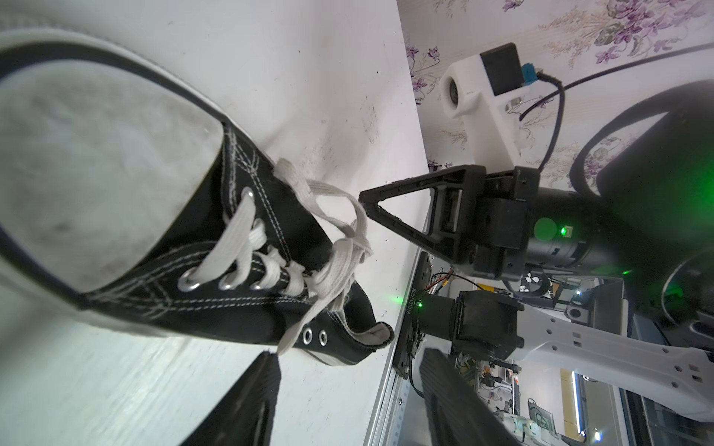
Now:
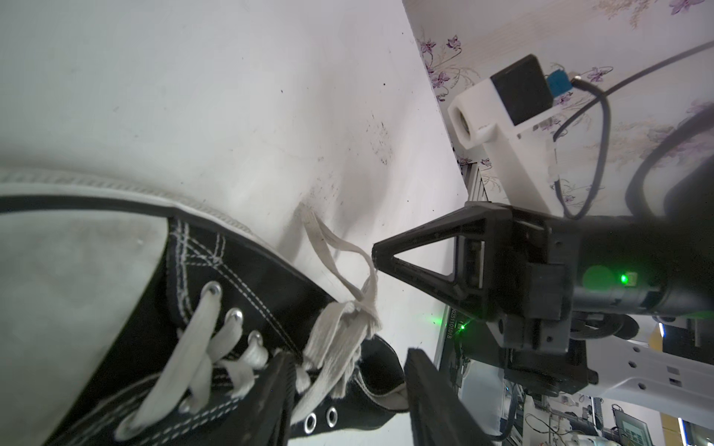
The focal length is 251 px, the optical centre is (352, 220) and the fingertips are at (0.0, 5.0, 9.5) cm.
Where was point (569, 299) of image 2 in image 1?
[527, 233]
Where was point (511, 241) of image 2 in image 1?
[483, 191]
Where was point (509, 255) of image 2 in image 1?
[481, 201]
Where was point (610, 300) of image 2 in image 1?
[551, 249]
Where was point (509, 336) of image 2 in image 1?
[478, 265]
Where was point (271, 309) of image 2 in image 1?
[283, 232]
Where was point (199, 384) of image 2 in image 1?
[243, 260]
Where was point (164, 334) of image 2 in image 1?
[213, 217]
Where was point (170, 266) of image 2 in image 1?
[225, 159]
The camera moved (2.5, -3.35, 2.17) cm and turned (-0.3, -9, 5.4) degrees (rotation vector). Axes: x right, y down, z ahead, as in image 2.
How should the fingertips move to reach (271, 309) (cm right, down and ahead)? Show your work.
Same point in image 1: (283, 232)
Lens distortion: small
Corrected for the turn = (283, 232) rotated by (0.3, 9, -5.4) degrees = (325, 235)
Disparity in y = 235 - 309 = -74 px
Pixels from centre = 235 - 220 = 15 px
Depth = (focal length * move down - pixels from centre * move ahead) / disparity = (251 * (-3.35) - 15 * 2.17) / (-74) = (-840.85 - 32.55) / (-74) = -873.4 / (-74) = 11.8 cm
Right of the camera ≈ -3.8 cm
Down from the camera ≈ 4.0 cm
Offset = (right, down, depth) - fingertips = (-3.8, 4.0, 11.8) - (0.0, 5.0, 9.5) = (-3.8, -1.0, 2.3) cm
If I closed now, would that point be between the fingertips? no
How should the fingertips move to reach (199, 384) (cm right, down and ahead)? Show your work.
Same point in image 1: (243, 260)
Lens distortion: small
Corrected for the turn = (243, 260) rotated by (0.3, 9, -5.4) degrees = (291, 264)
Disparity in y = 264 - 384 = -120 px
Pixels from centre = 264 - 220 = 44 px
Depth = (focal length * move down - pixels from centre * move ahead) / disparity = (251 * (-3.35) - 44 * 2.17) / (-120) = (-840.85 - 95.48) / (-120) = -936.33 / (-120) = 7.8 cm
Right of the camera ≈ -4.8 cm
Down from the camera ≈ 4.8 cm
Offset = (right, down, depth) - fingertips = (-4.8, 4.8, 7.8) - (0.0, 5.0, 9.5) = (-4.8, -0.2, -1.7) cm
If I closed now, would that point be between the fingertips? maybe
